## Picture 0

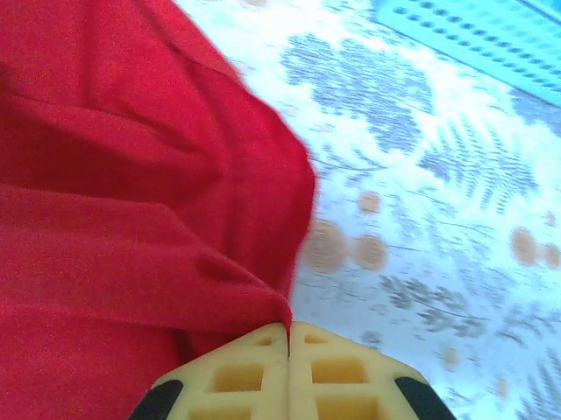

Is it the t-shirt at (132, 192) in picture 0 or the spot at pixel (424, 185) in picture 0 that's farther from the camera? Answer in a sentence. I think the spot at pixel (424, 185) in picture 0.
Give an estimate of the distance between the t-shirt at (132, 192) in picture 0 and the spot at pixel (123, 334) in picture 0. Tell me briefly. Close to 0.077m.
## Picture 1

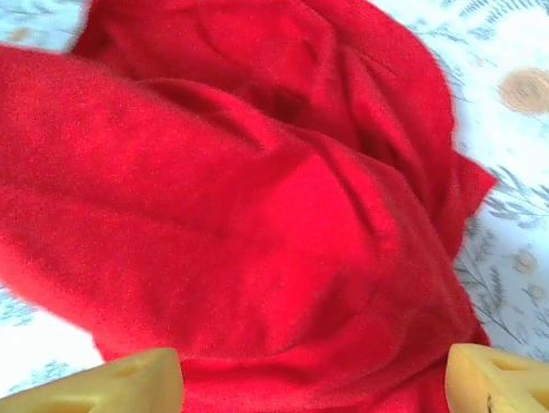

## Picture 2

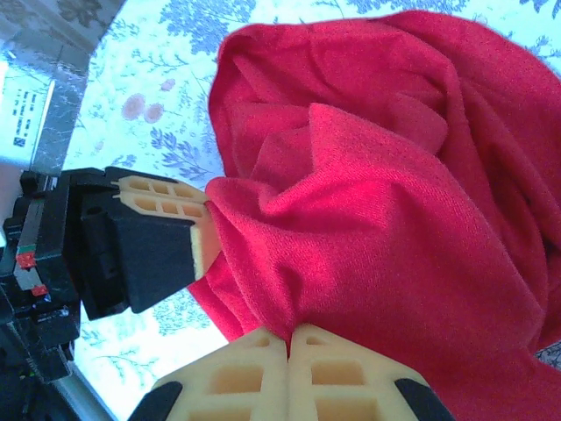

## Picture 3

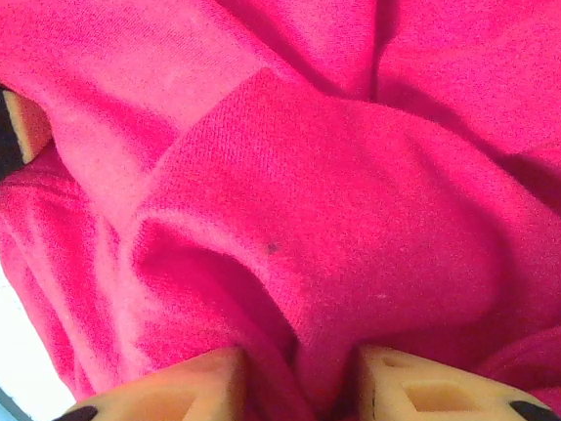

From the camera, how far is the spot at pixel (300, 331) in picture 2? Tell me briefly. Looks like 0.084m.
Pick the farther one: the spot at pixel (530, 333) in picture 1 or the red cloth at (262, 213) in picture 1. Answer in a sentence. I'd go with the spot at pixel (530, 333) in picture 1.
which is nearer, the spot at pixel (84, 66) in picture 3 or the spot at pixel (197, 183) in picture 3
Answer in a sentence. It's the spot at pixel (197, 183) in picture 3.
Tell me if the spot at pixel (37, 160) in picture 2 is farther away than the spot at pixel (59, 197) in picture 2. no
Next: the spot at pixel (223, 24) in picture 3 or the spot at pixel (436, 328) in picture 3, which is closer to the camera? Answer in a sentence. The nearer one is the spot at pixel (436, 328) in picture 3.
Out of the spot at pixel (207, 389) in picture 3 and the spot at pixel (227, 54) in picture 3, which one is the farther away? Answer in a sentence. The spot at pixel (227, 54) in picture 3 is further.
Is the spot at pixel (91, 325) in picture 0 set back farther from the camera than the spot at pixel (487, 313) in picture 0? no
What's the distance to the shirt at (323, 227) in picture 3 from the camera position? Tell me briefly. Approximately 0.082m.
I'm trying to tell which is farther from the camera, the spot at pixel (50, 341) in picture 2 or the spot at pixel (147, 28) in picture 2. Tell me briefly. Probably the spot at pixel (147, 28) in picture 2.
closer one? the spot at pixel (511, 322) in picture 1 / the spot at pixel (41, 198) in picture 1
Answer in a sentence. The spot at pixel (41, 198) in picture 1 is the nearer one.
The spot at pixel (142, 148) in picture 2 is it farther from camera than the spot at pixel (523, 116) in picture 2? yes
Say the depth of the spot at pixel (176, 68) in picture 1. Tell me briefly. Around 0.365m.
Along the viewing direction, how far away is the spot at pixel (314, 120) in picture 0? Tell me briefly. Estimated at 0.265m.
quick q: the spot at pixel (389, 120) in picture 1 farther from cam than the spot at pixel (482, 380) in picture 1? yes
